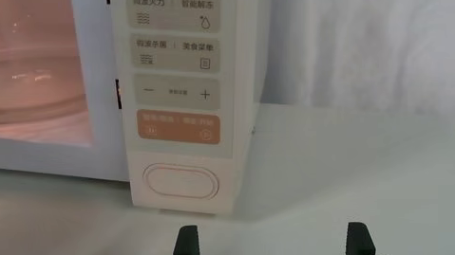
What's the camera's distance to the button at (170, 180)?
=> 27.9 cm.
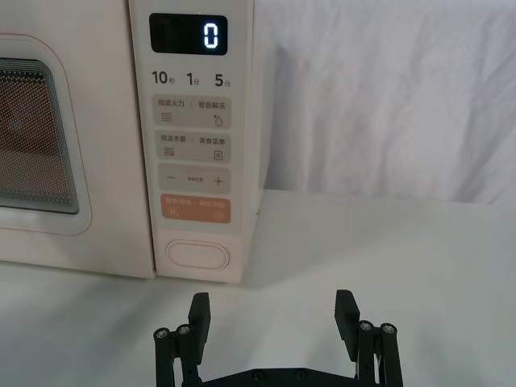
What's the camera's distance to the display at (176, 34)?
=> 20.9 cm.
